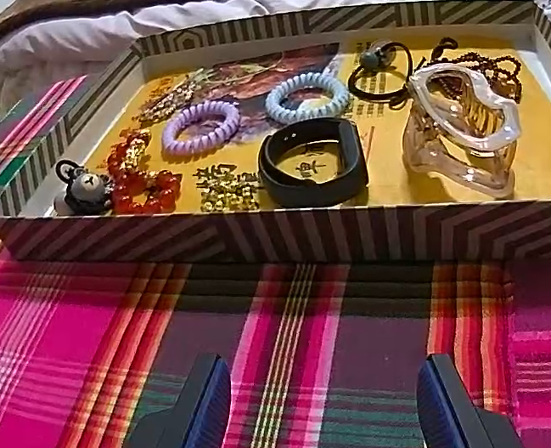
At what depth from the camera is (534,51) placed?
33.5 centimetres

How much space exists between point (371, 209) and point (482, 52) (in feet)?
0.715

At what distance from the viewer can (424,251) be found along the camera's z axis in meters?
0.213

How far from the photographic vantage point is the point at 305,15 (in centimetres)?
38.4

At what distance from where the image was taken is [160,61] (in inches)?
17.00

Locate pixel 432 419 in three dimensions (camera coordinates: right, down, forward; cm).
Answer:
(3.2, 4.0, 9.9)

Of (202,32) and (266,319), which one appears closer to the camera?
(266,319)

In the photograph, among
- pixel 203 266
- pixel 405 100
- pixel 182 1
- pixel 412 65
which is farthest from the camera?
pixel 182 1

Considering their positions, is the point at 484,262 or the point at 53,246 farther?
the point at 53,246

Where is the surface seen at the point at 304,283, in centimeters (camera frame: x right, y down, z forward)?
(1.3, 2.6, 22.8)

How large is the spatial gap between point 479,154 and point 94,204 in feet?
0.681

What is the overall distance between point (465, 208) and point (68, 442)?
0.185 metres

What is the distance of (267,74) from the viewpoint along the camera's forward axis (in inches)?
14.86

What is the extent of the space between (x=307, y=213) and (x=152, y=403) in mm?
99

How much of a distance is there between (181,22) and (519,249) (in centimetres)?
63.1

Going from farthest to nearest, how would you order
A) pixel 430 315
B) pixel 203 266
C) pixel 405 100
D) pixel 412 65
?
pixel 412 65
pixel 405 100
pixel 203 266
pixel 430 315

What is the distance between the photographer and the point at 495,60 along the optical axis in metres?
0.297

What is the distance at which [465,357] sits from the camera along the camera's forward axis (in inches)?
7.09

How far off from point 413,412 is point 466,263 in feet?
0.242

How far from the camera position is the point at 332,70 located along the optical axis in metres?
0.362

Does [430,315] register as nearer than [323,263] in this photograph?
Yes

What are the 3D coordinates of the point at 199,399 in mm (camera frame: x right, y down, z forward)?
(-16, 35, 100)

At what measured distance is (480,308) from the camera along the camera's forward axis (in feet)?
0.640
